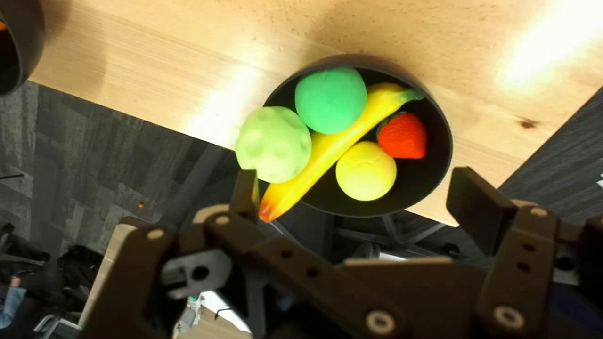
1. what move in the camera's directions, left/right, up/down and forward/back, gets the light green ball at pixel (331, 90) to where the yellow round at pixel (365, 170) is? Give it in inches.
1.5 inches right; 2.6 inches down; 2.1 inches forward
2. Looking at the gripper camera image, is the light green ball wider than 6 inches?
no
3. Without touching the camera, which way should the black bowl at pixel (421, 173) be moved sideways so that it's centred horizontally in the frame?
left
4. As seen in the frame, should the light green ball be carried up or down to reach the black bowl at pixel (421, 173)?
down
